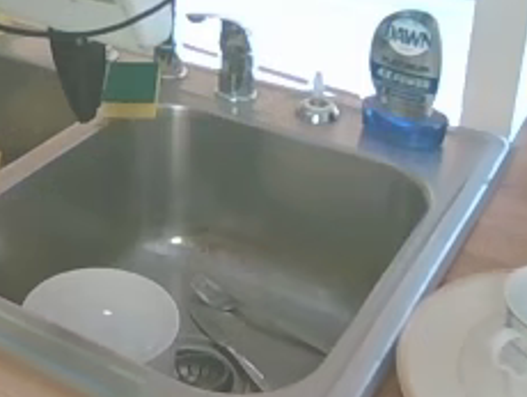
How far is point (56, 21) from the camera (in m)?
0.78
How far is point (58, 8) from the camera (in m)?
0.77
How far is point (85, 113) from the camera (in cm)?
82.5
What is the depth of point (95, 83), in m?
0.82
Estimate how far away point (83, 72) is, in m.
0.80
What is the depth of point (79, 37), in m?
0.78
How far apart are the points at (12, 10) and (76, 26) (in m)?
0.08
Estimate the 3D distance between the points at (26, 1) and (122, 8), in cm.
12.4
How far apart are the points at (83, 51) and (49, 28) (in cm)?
4.3
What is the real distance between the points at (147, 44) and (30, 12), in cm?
13.5
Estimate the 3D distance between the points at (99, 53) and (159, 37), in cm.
8.9
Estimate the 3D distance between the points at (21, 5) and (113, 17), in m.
0.12
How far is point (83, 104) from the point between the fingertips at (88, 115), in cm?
2.5
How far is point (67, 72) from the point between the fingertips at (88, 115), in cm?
5.1
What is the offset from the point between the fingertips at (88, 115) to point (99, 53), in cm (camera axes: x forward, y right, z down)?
-4.0, 1.2, -5.6
